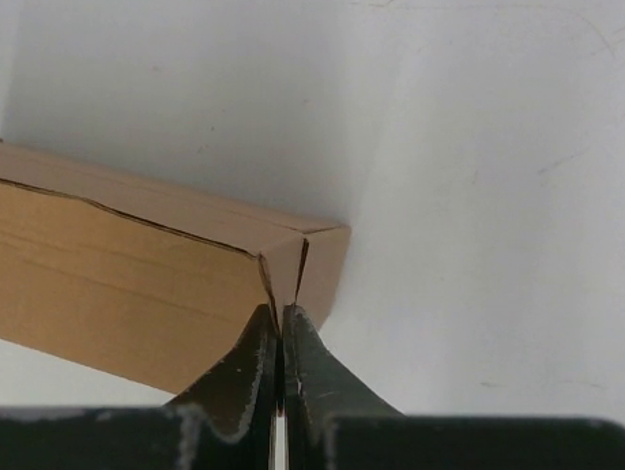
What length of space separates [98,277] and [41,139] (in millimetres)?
252

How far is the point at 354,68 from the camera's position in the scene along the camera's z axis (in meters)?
0.351

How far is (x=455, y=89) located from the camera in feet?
1.120

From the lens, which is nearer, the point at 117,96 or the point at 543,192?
the point at 543,192

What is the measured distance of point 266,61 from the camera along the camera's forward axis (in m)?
0.360

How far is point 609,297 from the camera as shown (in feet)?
1.059

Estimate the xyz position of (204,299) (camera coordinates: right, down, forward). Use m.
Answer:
(-0.035, 0.021, 0.169)

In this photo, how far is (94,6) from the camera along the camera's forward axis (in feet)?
1.244

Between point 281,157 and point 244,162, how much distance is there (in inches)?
0.99

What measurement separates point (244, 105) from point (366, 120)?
0.271 feet

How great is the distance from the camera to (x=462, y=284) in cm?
33.5

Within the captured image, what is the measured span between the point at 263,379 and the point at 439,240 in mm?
262

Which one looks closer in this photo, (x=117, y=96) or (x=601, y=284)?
(x=601, y=284)

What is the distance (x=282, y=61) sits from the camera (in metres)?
0.358

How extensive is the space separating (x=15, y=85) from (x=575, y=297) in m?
0.410

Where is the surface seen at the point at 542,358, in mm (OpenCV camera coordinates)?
(139, 75, 326)

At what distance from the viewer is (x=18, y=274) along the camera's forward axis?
181mm

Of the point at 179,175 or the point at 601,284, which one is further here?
the point at 179,175

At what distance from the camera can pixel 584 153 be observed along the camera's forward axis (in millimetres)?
329

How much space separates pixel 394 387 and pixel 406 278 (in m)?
0.070

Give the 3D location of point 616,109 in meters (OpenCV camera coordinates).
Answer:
(0.181, -0.075, 0.328)
